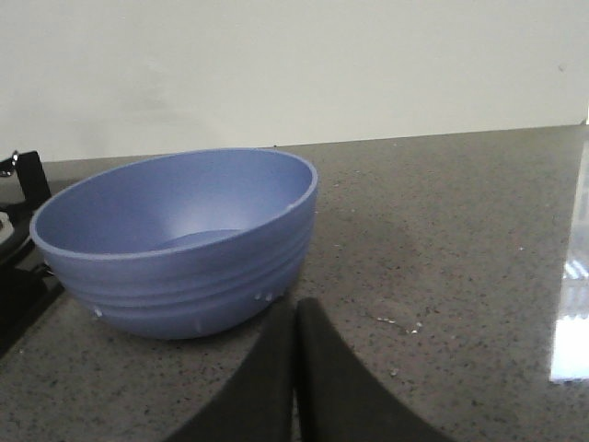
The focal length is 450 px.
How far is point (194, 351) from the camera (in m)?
0.23
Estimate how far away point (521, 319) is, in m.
0.23
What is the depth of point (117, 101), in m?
0.56
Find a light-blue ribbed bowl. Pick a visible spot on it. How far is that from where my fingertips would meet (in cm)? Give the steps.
Where the fingertips would meet: pixel (300, 333), depth: about 11.7 cm
Light-blue ribbed bowl: pixel (160, 269), depth: about 18.0 cm
Forward = object depth - fingertip depth = 18.0 - 11.7 = 6.3 cm
Right of the fingertips: about -5.6 cm
Down from the fingertips: about -0.9 cm
Distance = sqrt(forward^2 + right^2 + down^2) = sqrt(6.3^2 + (-5.6)^2 + (-0.9)^2) = 8.5 cm
